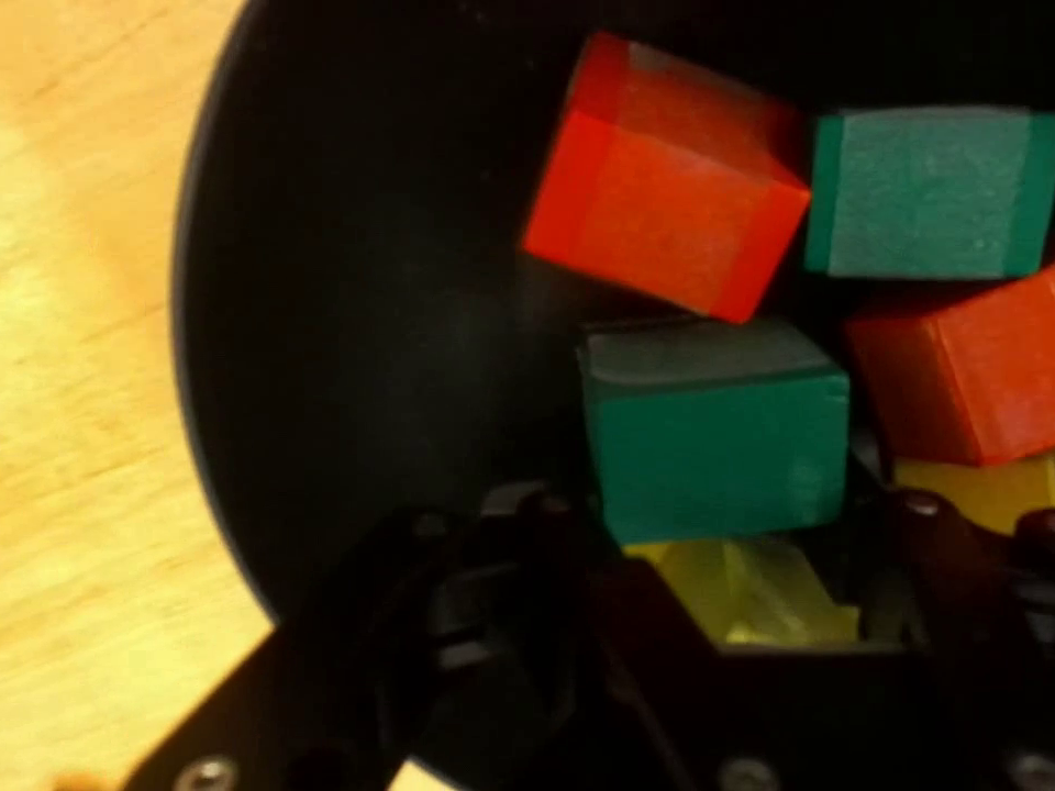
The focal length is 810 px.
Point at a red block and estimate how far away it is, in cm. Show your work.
Position in the image: (675, 193)
Edge pixels: (557, 139), (797, 223)
Size in the image = sqrt((797 - 557)^2 + (223 - 139)^2) = 254 px
Physical size ≈ 3.8 cm
Distance = focal length * physical size / size in the image = 810 * 3.8 / 254 = 12.1 cm
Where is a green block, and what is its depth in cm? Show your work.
Position in the image: (933, 188)
Edge pixels: (813, 190), (1053, 195)
Size in the image = sqrt((1053 - 813)^2 + (195 - 190)^2) = 240 px
Physical size ≈ 3.5 cm
Distance = focal length * physical size / size in the image = 810 * 3.5 / 240 = 11.8 cm
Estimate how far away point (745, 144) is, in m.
0.12
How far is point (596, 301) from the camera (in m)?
0.17
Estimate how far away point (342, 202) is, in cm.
14.1
